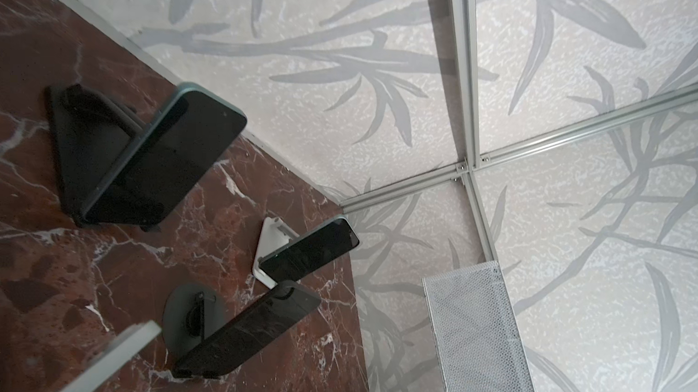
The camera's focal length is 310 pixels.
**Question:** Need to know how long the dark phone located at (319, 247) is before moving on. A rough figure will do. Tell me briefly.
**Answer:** around 6 inches

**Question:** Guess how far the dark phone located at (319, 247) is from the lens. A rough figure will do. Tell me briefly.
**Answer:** Its depth is about 19 inches.

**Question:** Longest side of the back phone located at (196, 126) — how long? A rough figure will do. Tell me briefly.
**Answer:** Looks like 6 inches.

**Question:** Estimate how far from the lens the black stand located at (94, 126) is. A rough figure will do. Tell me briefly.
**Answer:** About 12 inches.

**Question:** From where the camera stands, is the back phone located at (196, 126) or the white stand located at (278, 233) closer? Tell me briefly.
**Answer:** The nearer one is the back phone.

